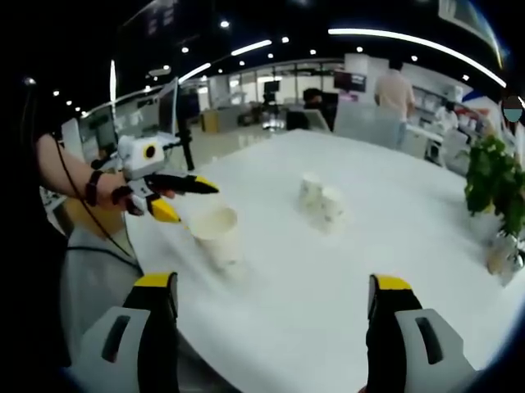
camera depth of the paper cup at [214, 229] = 26 cm
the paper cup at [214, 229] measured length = 9 cm
